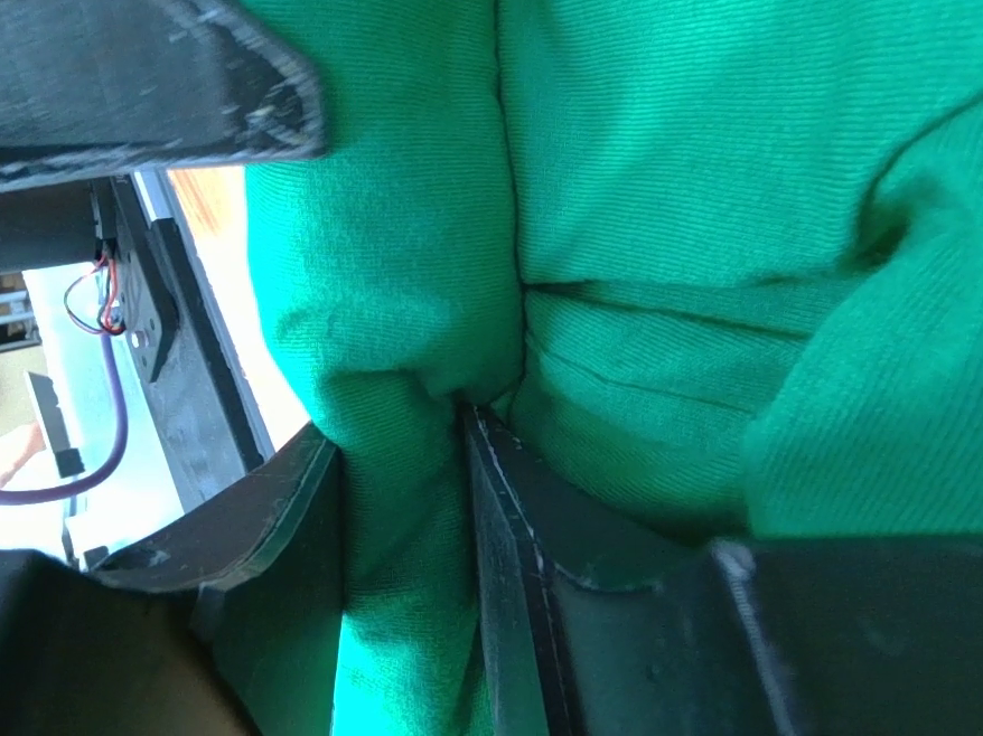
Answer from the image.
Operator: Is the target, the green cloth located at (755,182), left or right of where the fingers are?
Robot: Right.
